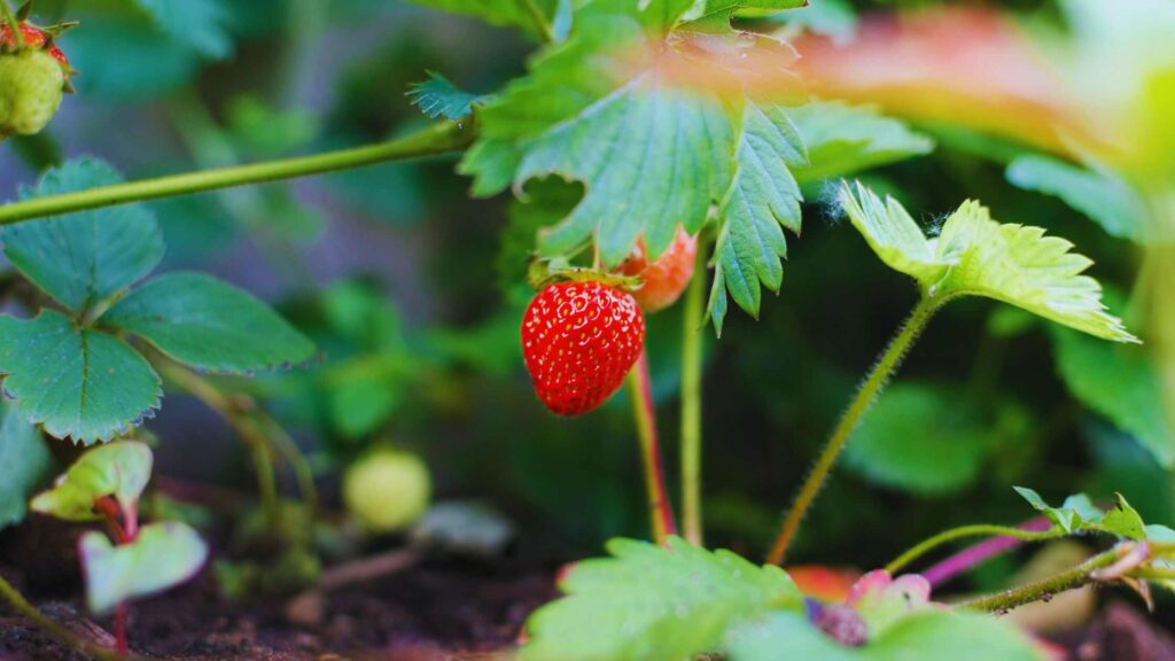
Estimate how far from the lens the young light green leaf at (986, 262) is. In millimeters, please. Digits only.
250

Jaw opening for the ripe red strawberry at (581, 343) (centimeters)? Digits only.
2.3

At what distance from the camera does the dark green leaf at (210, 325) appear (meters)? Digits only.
0.292

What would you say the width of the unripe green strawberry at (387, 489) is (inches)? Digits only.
0.8

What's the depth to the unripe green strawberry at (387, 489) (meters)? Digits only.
0.394

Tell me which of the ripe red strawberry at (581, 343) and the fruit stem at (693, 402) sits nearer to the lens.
ripe red strawberry

